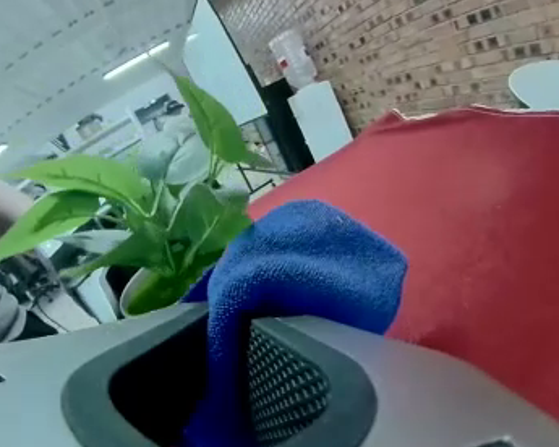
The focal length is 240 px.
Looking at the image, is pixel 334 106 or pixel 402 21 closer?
pixel 402 21

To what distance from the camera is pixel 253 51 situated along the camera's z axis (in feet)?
9.557

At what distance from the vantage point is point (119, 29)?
291.2cm

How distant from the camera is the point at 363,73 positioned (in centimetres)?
178.8

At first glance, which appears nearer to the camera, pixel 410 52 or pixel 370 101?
pixel 410 52

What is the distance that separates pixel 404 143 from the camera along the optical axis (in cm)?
41.7

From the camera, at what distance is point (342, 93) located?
2.140 meters

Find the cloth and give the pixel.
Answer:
[302,259]

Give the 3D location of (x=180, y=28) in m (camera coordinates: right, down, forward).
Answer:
(-2.087, -4.446, 4.169)

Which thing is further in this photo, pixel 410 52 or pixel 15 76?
pixel 15 76

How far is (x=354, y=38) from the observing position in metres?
1.603

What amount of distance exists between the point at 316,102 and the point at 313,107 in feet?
0.176

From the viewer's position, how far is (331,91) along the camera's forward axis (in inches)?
81.22

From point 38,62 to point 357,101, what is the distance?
15.872 ft

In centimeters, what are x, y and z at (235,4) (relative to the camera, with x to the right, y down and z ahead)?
(-44.6, -290.4, 244.4)

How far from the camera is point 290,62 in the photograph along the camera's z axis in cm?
196.0

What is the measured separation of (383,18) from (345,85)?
0.747m

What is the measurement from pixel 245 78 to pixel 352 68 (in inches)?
37.33
